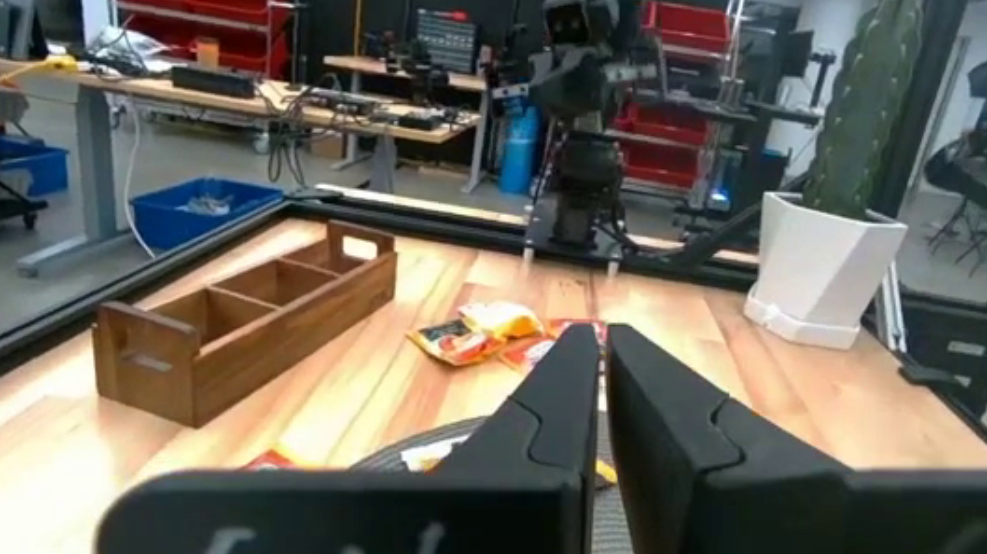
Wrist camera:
Relative to the TCP, is the wooden compartment box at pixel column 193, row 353 off to the right? Reply YES or NO. NO
Distance from the jaw tips to the wooden compartment box along the approach axis (cm)? Leave out the unit. 21.7
